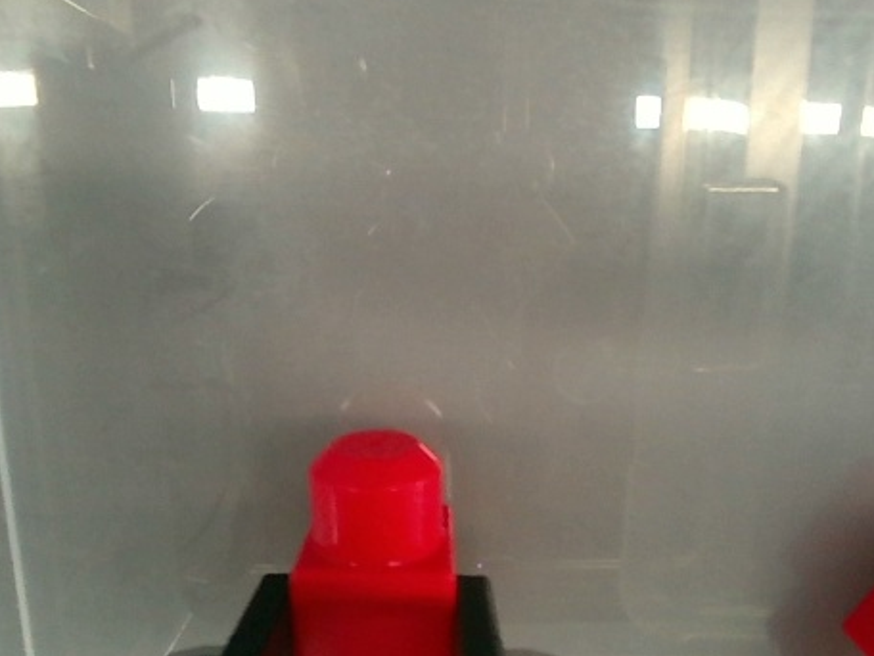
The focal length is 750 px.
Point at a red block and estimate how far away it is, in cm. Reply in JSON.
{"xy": [370, 612], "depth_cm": 13.6}
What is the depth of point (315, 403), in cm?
16.1
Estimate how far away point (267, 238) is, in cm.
15.2
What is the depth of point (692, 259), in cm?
14.9
